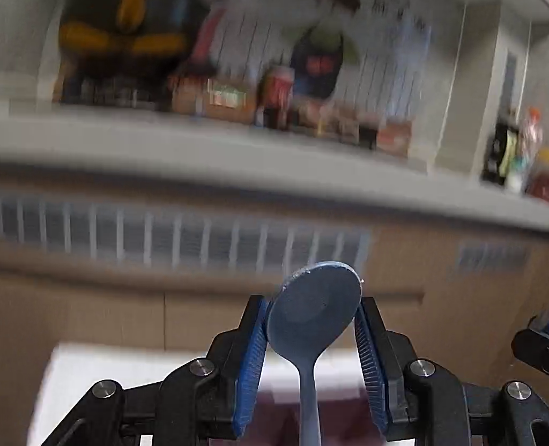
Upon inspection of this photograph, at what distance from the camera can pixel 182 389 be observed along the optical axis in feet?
0.24

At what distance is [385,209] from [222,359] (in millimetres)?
423

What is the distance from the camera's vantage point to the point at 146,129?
32.9cm

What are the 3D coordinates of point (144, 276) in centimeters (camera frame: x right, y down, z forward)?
(-17.3, 7.1, 41.1)

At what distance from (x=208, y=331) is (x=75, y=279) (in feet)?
0.68

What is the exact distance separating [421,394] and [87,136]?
1.218 feet

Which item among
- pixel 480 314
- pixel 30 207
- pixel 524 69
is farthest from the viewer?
pixel 524 69

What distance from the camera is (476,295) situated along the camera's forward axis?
23.65 inches

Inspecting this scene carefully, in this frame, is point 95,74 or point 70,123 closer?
point 70,123

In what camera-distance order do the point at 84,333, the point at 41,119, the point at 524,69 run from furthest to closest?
the point at 524,69 > the point at 84,333 > the point at 41,119

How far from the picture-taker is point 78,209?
360 mm

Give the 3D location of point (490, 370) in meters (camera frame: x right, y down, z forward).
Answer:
(0.628, 0.448, 0.756)

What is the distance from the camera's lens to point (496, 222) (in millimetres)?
544

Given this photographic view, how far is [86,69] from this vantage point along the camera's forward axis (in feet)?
1.55

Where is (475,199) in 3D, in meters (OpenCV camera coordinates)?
(0.332, -0.038, 0.474)

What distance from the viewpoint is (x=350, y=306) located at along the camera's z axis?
11.9 centimetres

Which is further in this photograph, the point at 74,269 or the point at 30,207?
the point at 74,269

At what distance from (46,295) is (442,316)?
70.1 centimetres

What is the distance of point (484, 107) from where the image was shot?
0.89m

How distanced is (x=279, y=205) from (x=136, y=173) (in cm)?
18.4

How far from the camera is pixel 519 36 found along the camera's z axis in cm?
80.8

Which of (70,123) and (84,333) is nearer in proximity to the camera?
(70,123)

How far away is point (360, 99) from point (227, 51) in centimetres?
44.5
